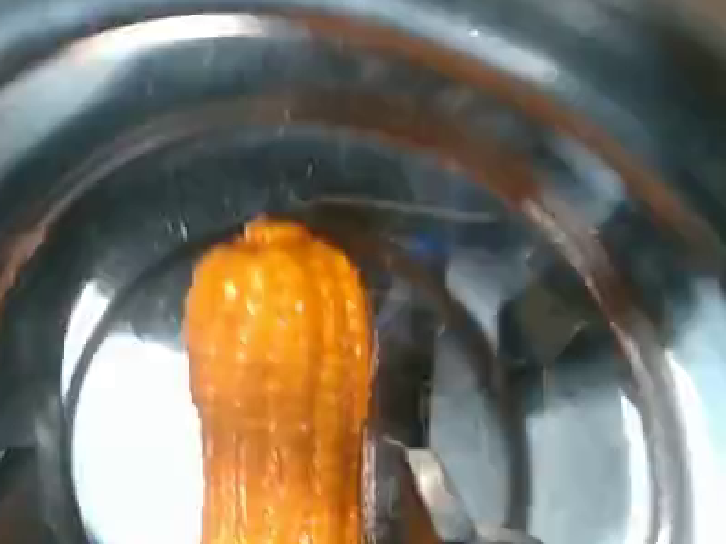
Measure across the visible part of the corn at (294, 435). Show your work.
True size ~ 3.0 cm
Endpoints: (200, 435), (363, 435)
Size in pixels = 363 - 200 = 163 px
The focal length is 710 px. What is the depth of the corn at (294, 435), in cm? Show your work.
Distance from the camera = focal length * true size / size in pixels = 710 * 3.0 / 163 = 13.1 cm
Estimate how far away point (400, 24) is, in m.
0.129
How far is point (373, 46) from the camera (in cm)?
13.5
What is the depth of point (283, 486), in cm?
13.0
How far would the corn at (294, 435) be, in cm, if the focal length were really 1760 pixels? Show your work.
Distance from the camera = focal length * true size / size in pixels = 1760 * 3.0 / 163 = 32.4 cm
